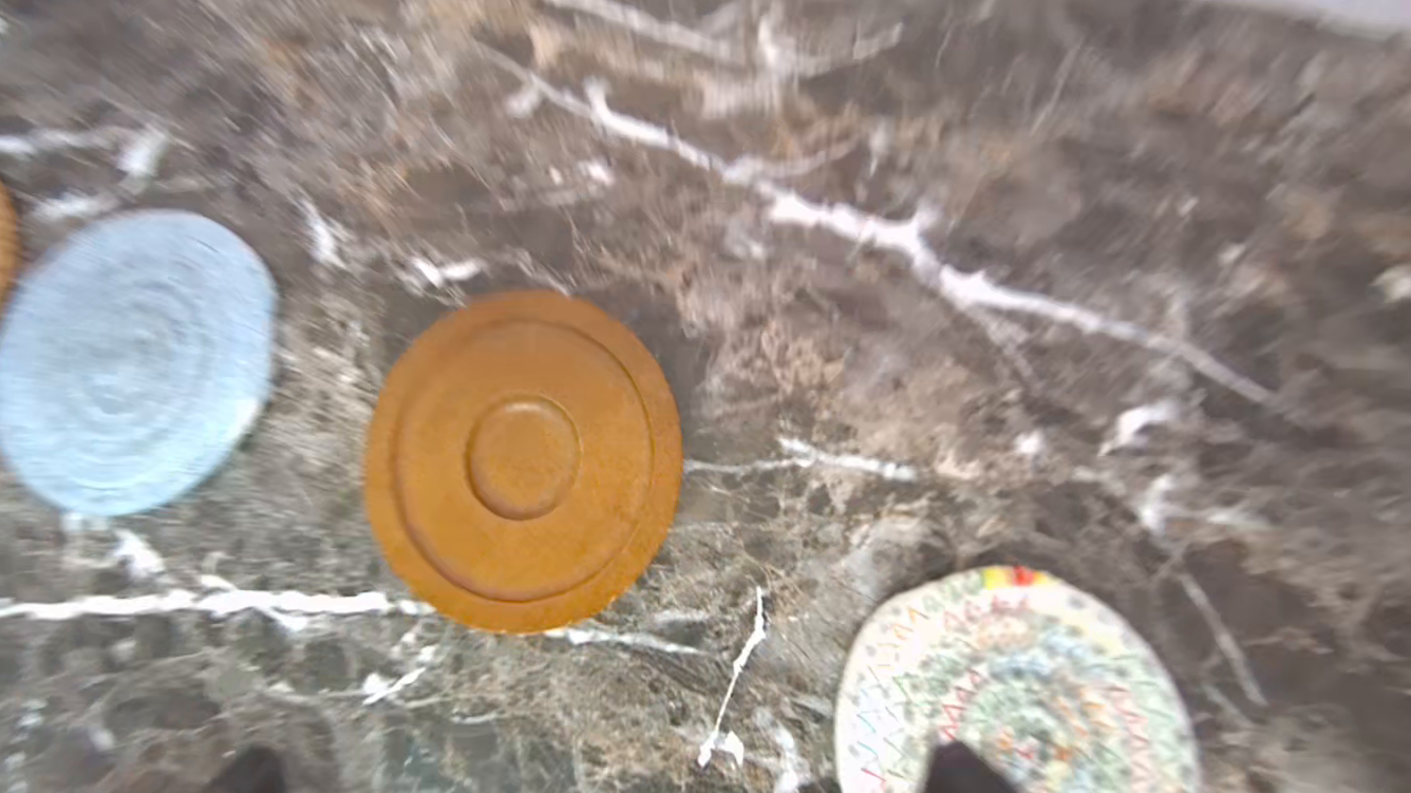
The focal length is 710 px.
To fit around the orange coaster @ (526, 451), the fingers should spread 4 in.
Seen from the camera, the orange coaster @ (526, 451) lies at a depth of 10 in.
